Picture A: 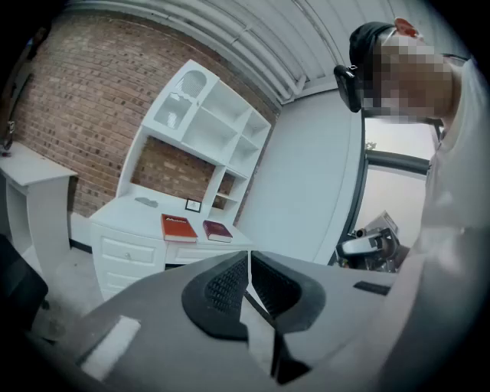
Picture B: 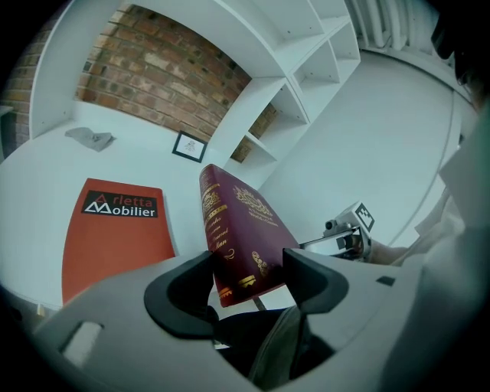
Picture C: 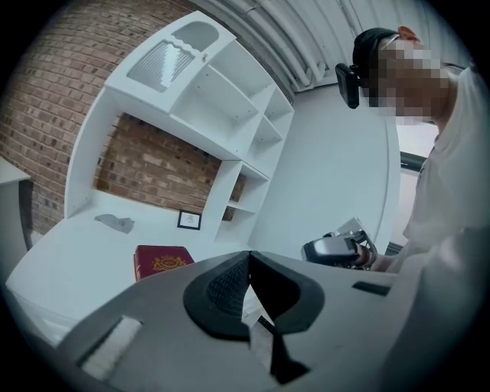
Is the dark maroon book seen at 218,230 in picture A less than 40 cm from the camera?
no

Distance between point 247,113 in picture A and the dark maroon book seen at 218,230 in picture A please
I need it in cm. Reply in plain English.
~108.0 cm

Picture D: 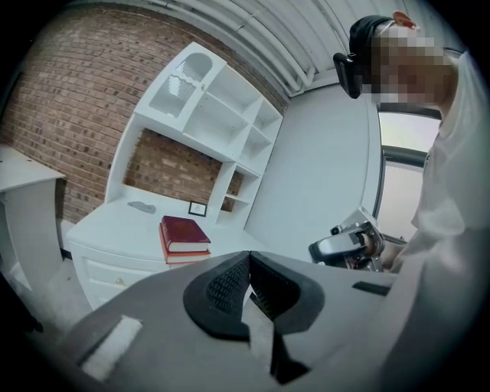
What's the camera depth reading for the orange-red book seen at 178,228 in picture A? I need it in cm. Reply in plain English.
56.0 cm, roughly.

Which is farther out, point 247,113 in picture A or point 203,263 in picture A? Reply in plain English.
Point 247,113 in picture A, I'd say.

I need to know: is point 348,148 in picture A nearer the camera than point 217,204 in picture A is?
yes

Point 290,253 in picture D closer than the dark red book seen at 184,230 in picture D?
no

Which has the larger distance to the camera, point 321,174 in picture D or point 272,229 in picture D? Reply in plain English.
Point 272,229 in picture D is the farther one.

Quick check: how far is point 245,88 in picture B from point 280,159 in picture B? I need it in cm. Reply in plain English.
Somewhere around 39.0 cm.

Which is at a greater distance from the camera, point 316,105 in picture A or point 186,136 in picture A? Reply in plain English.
Point 316,105 in picture A lies farther out.

